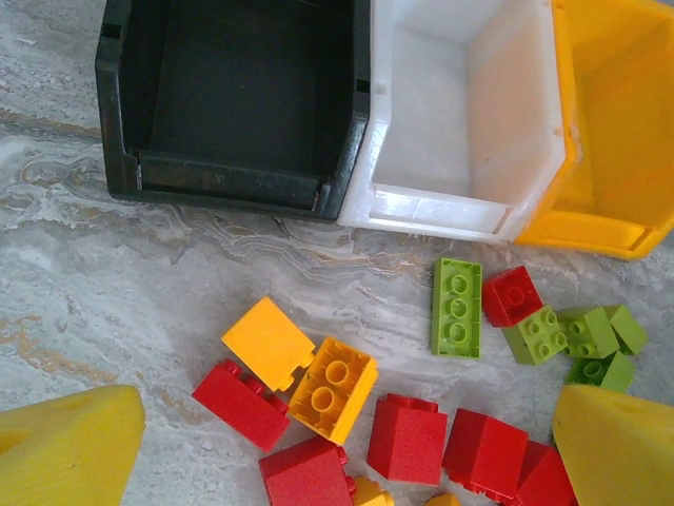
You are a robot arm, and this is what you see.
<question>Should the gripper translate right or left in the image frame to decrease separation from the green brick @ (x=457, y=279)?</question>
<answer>right</answer>
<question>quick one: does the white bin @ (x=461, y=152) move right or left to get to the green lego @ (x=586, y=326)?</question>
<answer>right</answer>
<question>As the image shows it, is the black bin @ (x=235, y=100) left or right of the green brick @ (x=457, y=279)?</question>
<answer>left</answer>
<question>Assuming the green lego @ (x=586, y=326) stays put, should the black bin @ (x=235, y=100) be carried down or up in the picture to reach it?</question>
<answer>down</answer>
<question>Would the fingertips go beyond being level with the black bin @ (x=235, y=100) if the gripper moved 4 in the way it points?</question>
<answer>no</answer>
